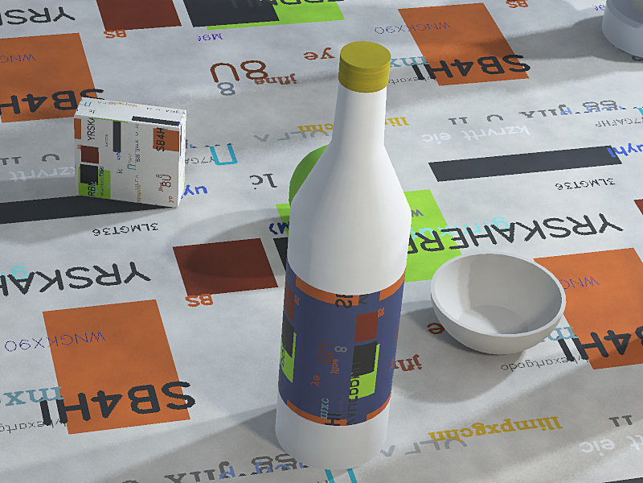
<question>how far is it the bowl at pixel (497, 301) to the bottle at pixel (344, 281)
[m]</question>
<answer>The distance is about 0.27 m.</answer>
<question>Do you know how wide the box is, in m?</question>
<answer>0.08 m</answer>
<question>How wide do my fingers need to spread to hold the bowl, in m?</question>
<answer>Roughly 0.10 m.</answer>
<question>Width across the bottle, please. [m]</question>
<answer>0.07 m wide.</answer>
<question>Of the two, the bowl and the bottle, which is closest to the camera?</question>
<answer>The bottle is closer.</answer>
